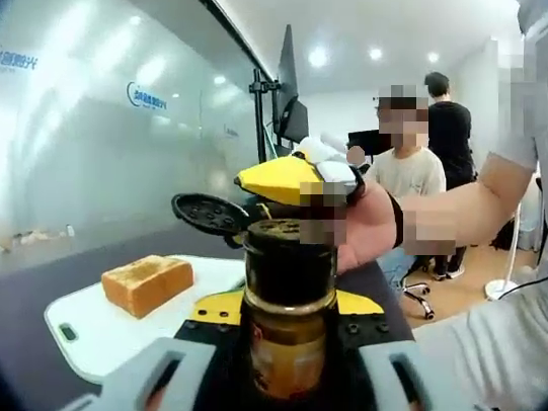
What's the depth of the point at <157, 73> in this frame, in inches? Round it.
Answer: ~28 inches
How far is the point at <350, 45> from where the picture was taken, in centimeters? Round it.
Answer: ~178 centimeters
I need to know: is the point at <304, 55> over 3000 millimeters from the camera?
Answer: No
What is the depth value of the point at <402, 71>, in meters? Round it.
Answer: ~2.09 meters
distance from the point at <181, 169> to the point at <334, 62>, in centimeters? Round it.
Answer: ~236 centimeters
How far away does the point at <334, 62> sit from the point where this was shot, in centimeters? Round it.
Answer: ~217 centimeters
